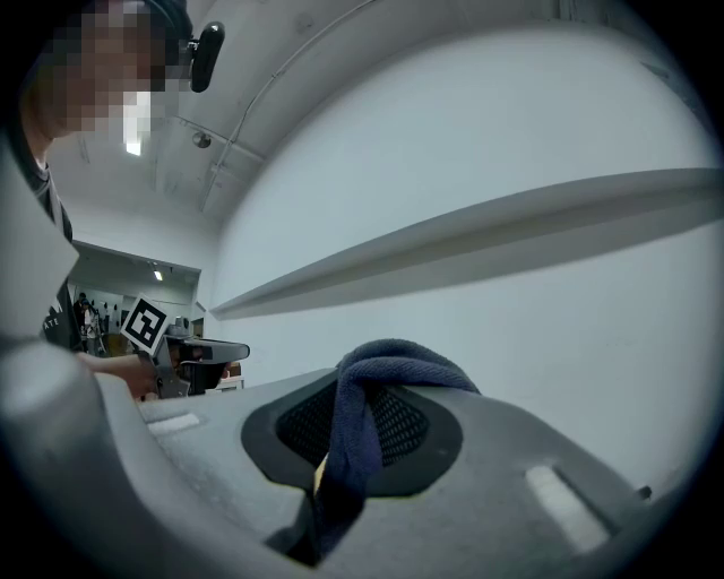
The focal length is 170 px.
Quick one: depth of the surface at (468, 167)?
That's 35.4 centimetres.
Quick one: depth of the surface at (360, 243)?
That's 52.7 centimetres.
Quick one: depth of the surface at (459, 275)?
That's 48.6 centimetres.
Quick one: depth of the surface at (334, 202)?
That's 64.5 centimetres.
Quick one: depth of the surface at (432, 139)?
That's 42.7 centimetres.
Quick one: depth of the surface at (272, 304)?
That's 115.0 centimetres.
